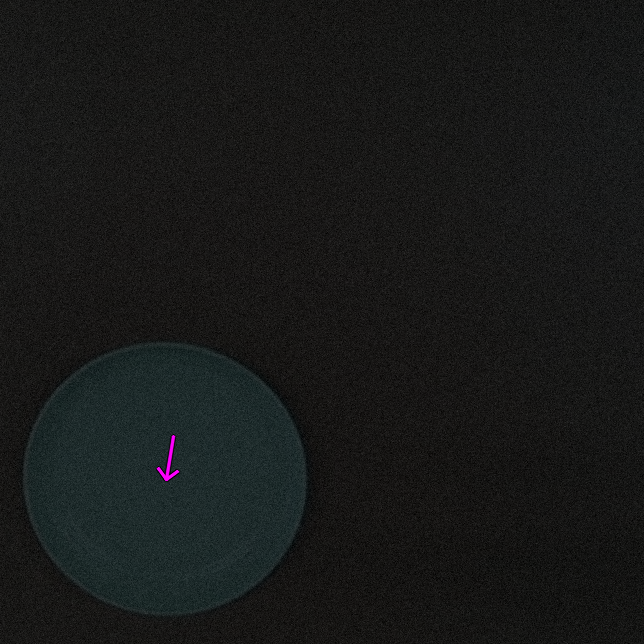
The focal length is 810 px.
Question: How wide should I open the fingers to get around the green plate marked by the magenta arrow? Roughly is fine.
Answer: 20 cm.

